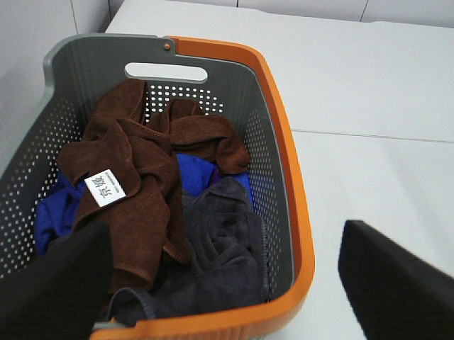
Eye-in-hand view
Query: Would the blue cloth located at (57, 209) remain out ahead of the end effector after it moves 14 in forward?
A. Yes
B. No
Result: B. No
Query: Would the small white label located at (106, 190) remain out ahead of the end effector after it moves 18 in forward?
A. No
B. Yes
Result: A. No
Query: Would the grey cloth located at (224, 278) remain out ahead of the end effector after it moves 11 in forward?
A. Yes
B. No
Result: B. No
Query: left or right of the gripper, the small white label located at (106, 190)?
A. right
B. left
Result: B. left
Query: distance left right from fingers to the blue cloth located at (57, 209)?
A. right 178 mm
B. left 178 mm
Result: B. left 178 mm
